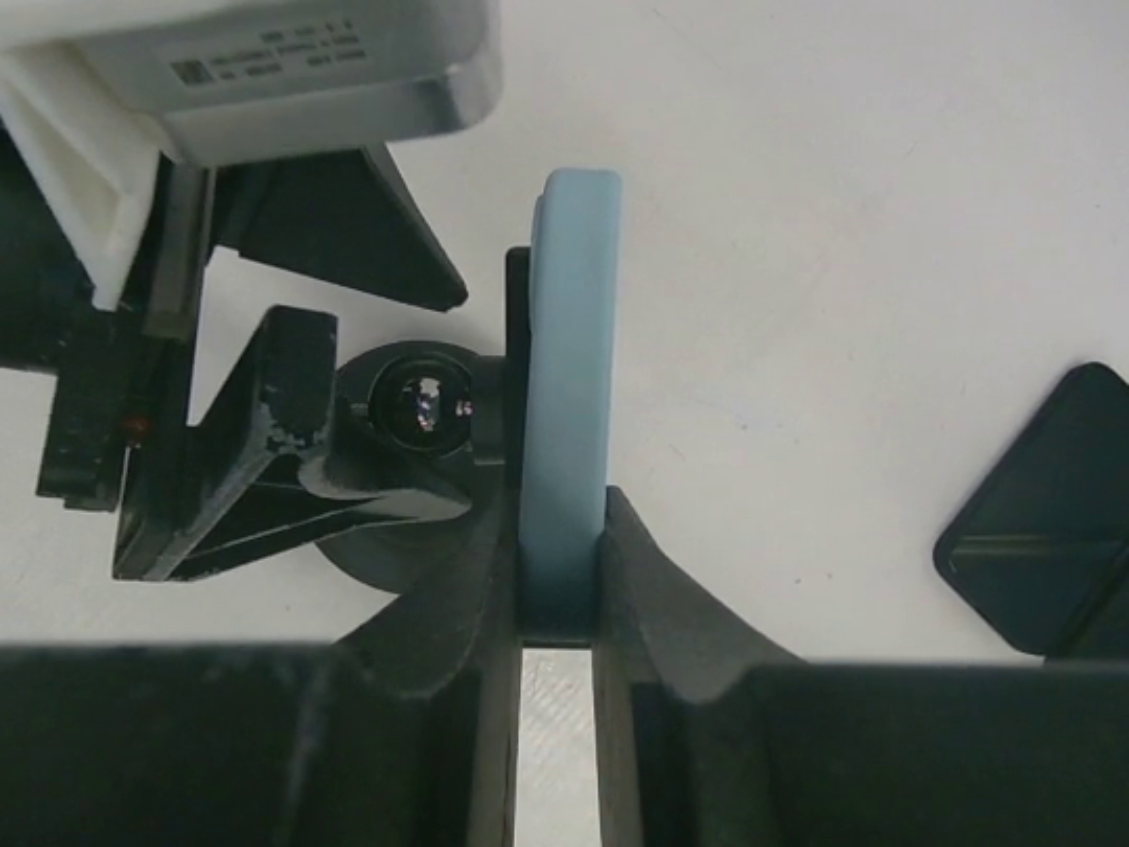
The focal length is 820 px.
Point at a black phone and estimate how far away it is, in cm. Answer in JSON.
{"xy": [1046, 528], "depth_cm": 40.9}
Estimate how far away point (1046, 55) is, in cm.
47.5
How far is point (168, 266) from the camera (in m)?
0.123
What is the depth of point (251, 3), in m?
0.084
